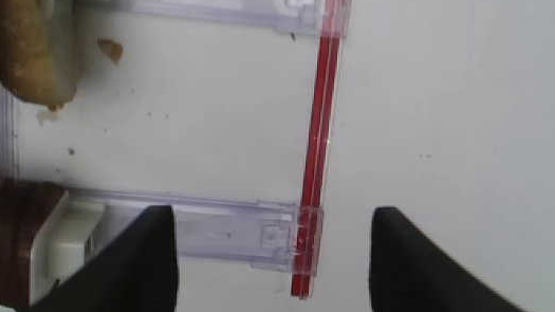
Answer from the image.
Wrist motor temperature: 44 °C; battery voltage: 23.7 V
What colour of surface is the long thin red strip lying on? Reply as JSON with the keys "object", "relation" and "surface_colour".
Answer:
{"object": "red strip", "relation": "on", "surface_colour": "white"}
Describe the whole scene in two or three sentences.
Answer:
The camera looks down at a pale surface with a long red strip and clear plastic pieces on it. At the left edge there is a tan, bread-like item with crumbs nearby, and a dark brown and white object below it. Two dark, blurry gripper fingers show at the bottom.
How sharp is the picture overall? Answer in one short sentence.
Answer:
The picture is rather soft and slightly blurry.
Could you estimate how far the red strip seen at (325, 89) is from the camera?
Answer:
26.9 cm
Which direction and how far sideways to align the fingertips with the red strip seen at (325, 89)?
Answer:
Right 2.7 cm
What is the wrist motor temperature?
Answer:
44 °C
